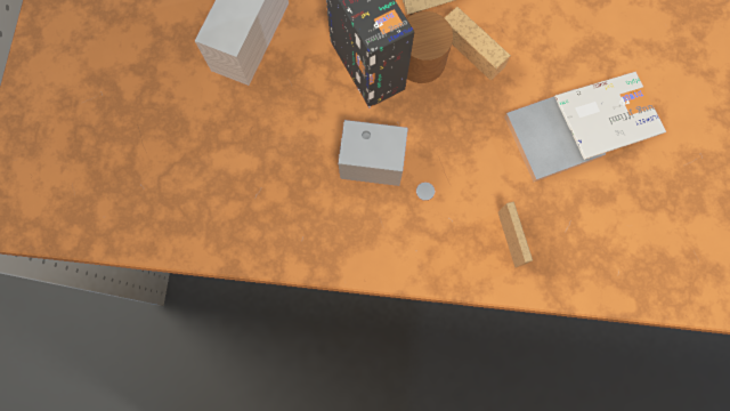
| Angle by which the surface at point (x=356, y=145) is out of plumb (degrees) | 90 |
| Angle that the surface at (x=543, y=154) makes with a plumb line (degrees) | 90 |
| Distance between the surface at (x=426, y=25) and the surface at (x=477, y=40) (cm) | 6.1 |
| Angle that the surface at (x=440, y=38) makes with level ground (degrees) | 0 |
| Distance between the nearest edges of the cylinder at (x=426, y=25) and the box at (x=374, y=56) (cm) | 0.5 |
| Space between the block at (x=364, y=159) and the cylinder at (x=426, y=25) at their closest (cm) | 7.3 |
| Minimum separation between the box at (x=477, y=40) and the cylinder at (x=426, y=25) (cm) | 1.1 |
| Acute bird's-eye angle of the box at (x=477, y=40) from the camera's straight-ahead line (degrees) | 44 |
